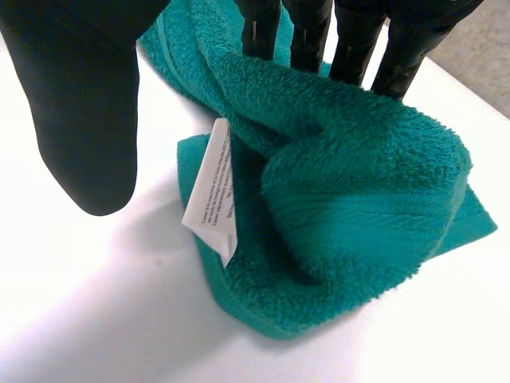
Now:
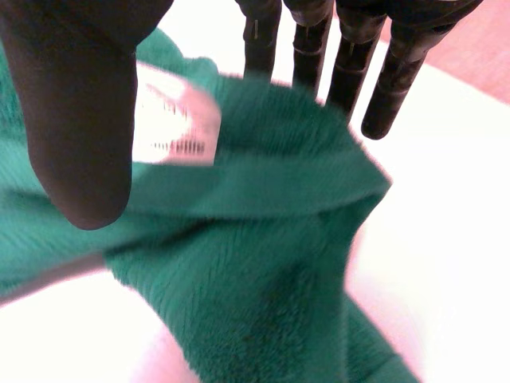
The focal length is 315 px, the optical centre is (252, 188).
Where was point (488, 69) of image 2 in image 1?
out of view
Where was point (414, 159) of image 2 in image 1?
[492, 180]
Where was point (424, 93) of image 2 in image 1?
[494, 131]
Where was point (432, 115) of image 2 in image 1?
[502, 149]
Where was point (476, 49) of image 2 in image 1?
out of view
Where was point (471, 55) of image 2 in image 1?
out of view
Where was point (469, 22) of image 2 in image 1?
out of view
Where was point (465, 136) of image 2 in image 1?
out of view
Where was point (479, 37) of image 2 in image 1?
out of view
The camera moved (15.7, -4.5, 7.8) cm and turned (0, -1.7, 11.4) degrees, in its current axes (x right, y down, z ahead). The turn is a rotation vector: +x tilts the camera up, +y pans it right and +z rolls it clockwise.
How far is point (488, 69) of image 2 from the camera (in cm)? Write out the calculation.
Same point in image 1: out of view, so can't triangulate
Depth ≈ 47.5 cm
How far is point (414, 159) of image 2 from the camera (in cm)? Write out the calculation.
Same point in image 1: (492, 180)
Lens distortion: small
With the camera's turn undone = (492, 180) rotated by (0, 1.7, -11.4) degrees = (501, 130)
Parallax in x = 501 − 414 = 87 px
Pixels from centre = 501 − 252 = 249 px
Depth = (focal length × move right − pixels from centre × move ahead) ÷ parallax = (315 × 15.7 − 249 × 7.8) ÷ 87 = (4945.5 − 1942.2) ÷ 87 = 3003.3 ÷ 87 = 34.5 cm
